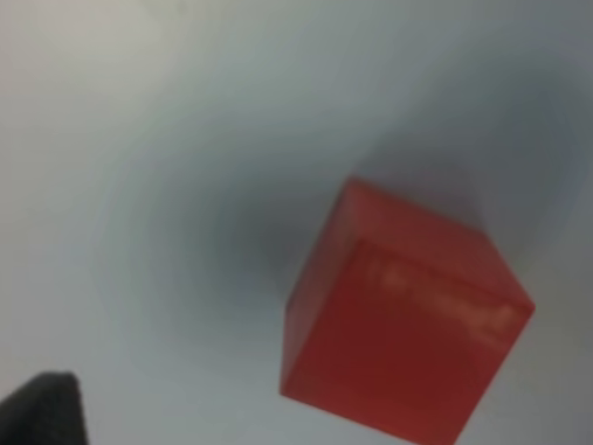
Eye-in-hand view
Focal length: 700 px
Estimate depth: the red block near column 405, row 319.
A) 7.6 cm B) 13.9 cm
B)
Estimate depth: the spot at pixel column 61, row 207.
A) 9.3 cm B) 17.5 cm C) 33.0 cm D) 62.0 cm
B)
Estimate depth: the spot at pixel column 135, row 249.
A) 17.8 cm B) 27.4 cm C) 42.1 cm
A)
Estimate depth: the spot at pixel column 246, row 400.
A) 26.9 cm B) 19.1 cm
B)
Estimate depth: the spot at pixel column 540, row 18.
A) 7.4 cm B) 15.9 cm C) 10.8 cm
B)
